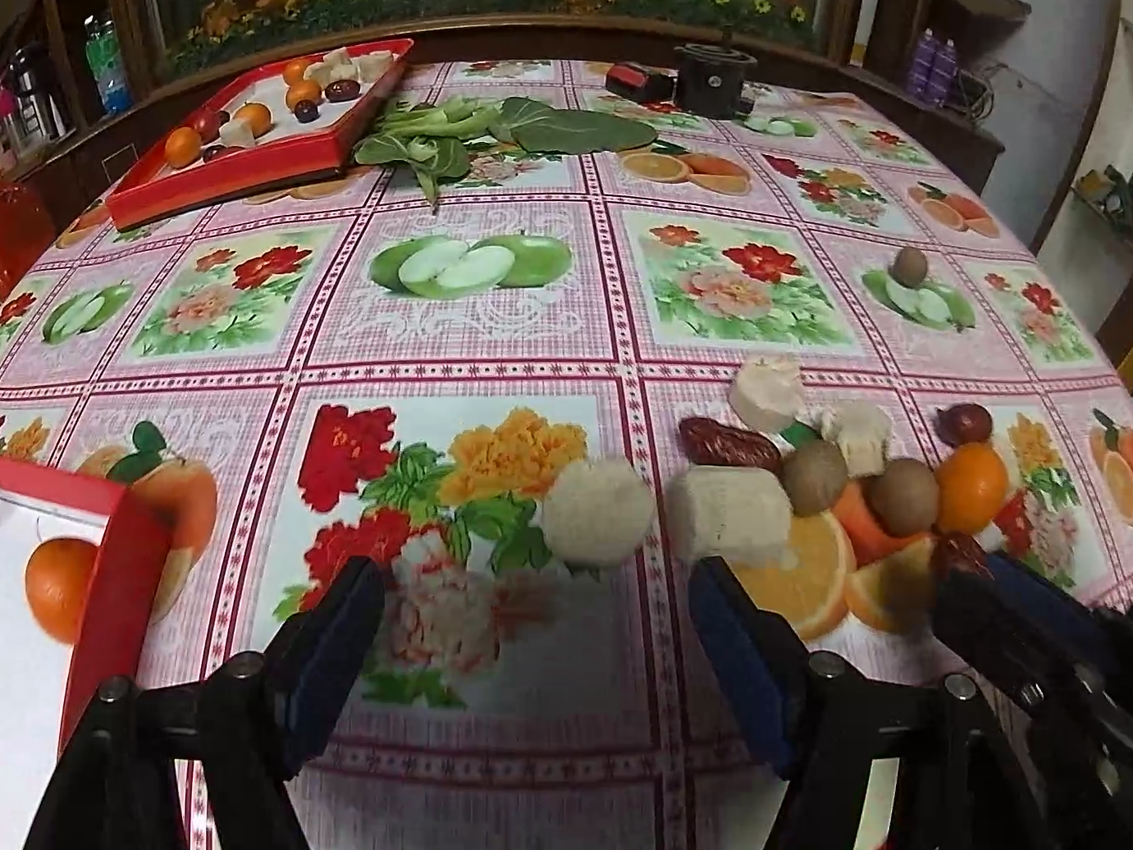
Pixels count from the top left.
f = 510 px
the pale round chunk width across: 0.027 m
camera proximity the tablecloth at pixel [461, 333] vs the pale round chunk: The pale round chunk
